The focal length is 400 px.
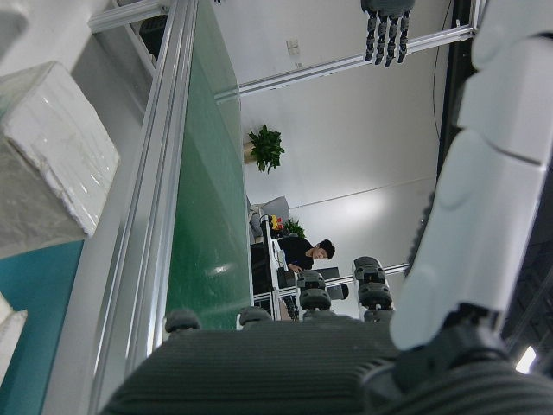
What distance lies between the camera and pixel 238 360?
0.339ft

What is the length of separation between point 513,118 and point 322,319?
89 millimetres

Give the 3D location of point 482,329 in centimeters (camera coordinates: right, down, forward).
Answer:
(4.9, 2.9, 9.6)

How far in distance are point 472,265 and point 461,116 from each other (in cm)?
6.6

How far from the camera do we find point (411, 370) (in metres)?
0.100

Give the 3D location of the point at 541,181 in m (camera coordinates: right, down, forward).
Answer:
(0.085, -0.009, 0.129)

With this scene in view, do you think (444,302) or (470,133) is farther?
(470,133)

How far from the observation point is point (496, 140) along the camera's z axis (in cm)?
12.9

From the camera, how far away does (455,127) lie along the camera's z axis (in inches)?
5.74

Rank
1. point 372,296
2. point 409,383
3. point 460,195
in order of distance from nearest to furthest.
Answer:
1. point 409,383
2. point 460,195
3. point 372,296

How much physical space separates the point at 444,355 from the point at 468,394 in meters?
0.010

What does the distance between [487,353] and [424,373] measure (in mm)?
15

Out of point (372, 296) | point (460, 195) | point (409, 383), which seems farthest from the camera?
point (372, 296)

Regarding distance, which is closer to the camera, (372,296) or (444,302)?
(444,302)

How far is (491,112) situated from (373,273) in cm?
12.9

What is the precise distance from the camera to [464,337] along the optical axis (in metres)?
0.095

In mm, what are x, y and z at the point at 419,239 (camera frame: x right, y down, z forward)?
(42, 9, 118)

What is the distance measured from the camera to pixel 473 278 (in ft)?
0.329

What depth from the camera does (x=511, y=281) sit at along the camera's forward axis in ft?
0.336

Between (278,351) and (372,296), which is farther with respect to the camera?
(372,296)

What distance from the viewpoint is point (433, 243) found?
0.358 ft

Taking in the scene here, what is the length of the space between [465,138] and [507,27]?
40mm

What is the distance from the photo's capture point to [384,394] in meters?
0.094
